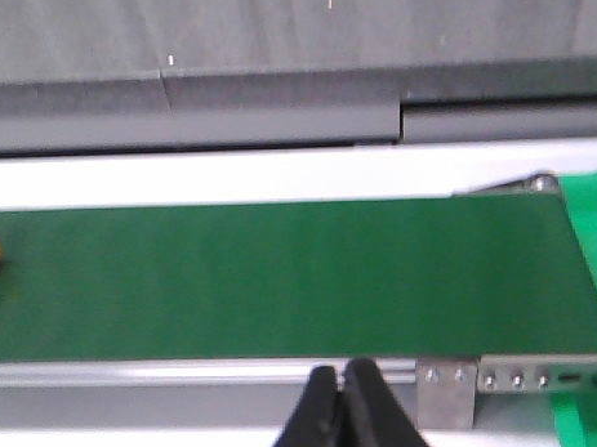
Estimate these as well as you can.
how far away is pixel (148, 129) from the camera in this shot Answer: 0.645 m.
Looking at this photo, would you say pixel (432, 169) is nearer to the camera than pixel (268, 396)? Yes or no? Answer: No.
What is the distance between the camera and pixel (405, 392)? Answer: 0.385 m.
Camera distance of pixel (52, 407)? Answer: 0.429 m.
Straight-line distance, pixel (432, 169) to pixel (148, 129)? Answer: 0.282 m.
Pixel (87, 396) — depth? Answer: 0.432 m.
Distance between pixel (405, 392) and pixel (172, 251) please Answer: 0.178 m.
